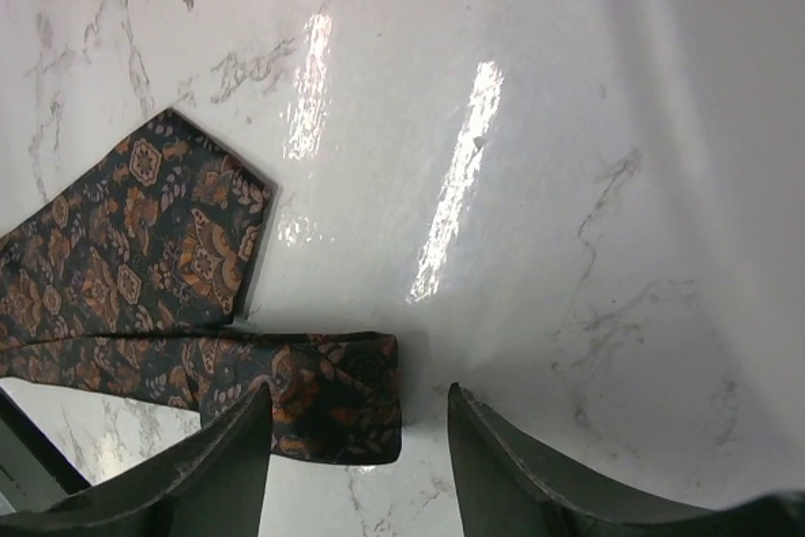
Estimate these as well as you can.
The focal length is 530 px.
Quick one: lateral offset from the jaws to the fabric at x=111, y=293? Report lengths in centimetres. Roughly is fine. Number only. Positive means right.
-11
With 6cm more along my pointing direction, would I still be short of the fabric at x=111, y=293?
Yes.
